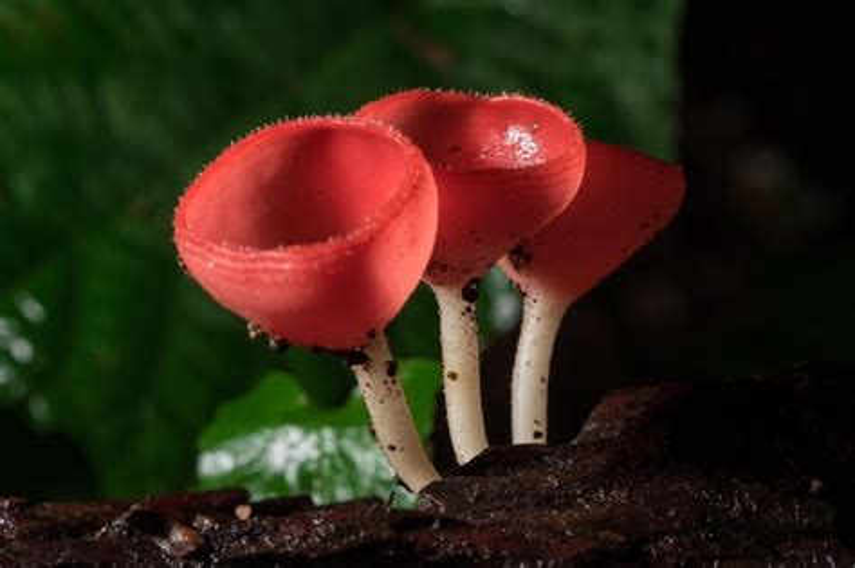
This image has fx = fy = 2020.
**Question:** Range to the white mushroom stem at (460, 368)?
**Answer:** 19.5 centimeters

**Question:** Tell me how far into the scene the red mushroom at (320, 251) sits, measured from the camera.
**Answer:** 15.9 centimeters

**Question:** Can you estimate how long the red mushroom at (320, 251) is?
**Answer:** 3.3 centimeters

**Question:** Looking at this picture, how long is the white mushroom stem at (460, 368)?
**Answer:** 1.7 centimeters

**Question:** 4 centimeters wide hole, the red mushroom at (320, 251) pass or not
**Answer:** yes

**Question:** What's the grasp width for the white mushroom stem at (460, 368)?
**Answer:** 0.3 centimeters

